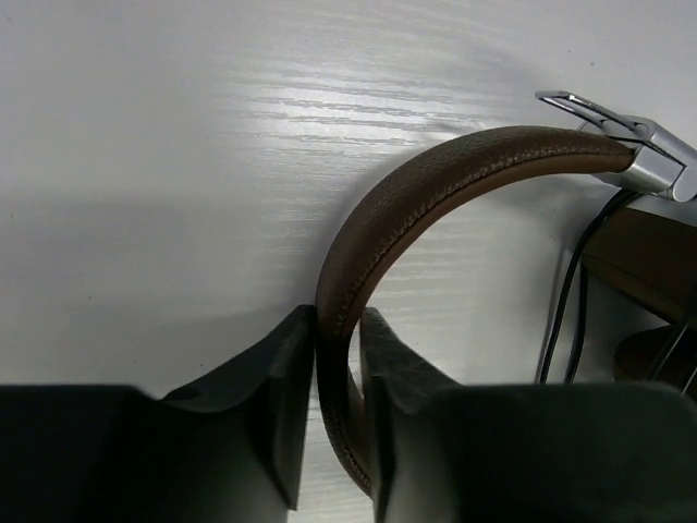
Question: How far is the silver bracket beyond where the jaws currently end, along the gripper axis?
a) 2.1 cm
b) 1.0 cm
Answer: a

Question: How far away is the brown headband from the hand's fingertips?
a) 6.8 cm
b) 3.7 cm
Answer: a

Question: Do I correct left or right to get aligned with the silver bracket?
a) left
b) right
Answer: b

